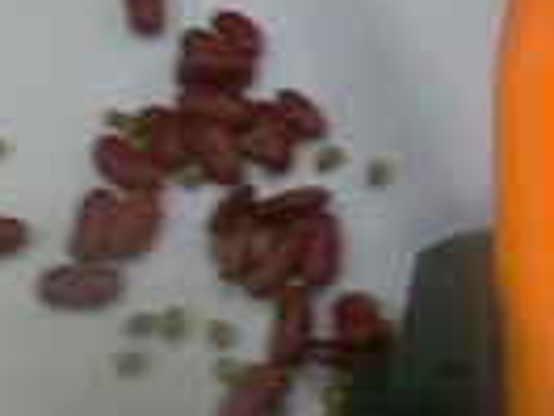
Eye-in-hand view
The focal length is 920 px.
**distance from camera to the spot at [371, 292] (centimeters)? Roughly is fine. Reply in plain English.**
From the viewpoint of this photo, the spot at [371, 292] is 17 cm away.

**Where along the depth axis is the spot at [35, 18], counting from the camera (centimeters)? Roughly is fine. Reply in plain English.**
The z-distance from the camera to the spot at [35, 18] is 22 cm.

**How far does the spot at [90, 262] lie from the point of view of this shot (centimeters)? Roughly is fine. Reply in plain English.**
In camera coordinates, the spot at [90, 262] has a depth of 19 cm.

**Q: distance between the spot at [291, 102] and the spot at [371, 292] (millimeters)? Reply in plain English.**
From the spot at [291, 102] to the spot at [371, 292] it is 48 mm.

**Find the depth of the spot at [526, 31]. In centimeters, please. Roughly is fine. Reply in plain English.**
The z-distance from the camera to the spot at [526, 31] is 10 cm.

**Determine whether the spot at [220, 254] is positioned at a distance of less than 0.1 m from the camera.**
No

